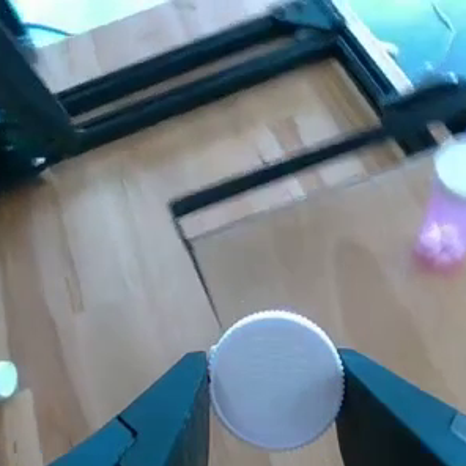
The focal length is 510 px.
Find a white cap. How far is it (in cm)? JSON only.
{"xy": [276, 372], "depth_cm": 9.9}
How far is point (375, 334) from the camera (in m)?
0.221
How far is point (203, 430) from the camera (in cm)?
8.9
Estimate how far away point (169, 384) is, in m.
0.087
